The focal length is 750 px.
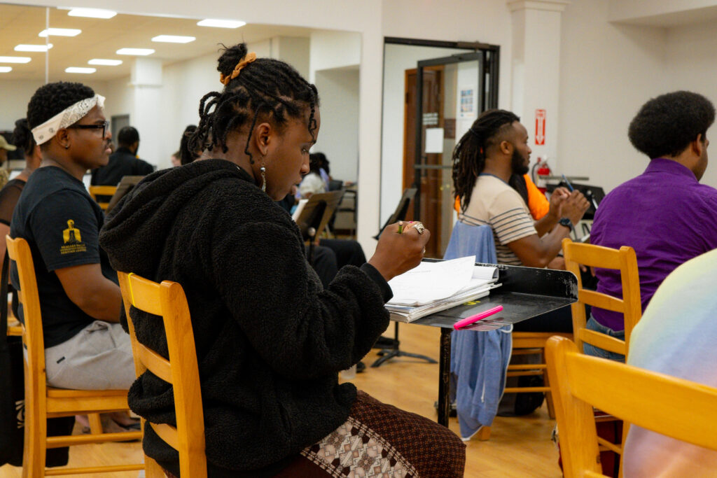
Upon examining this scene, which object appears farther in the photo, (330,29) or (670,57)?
(670,57)

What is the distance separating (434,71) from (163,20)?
266 centimetres

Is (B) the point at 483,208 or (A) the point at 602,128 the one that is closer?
(B) the point at 483,208

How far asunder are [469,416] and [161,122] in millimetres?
4014

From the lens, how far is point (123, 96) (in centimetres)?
558

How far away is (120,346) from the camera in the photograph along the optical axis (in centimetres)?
219

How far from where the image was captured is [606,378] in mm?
760

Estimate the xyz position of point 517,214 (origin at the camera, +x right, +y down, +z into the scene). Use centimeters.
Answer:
(63, -10, 299)

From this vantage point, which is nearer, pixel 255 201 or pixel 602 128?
pixel 255 201

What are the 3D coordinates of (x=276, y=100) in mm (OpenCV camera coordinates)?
(-148, -249, 1347)

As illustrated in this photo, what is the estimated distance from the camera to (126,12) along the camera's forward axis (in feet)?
17.7

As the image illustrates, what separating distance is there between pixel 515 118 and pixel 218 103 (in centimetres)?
211

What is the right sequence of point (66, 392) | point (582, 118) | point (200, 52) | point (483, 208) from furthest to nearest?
point (582, 118)
point (200, 52)
point (483, 208)
point (66, 392)

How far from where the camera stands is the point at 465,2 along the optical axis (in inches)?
269

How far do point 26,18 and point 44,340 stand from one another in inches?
149

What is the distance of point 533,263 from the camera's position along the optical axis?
296 centimetres

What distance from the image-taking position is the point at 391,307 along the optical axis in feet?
5.01

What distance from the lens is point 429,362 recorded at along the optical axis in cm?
429

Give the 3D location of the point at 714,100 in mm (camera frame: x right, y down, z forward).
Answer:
(3338, -1300, 7039)

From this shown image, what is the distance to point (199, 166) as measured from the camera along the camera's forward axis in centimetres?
128

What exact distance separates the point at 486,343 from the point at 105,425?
59.9 inches

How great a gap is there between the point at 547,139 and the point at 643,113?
186 inches

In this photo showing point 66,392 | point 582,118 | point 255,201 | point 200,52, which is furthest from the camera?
point 582,118
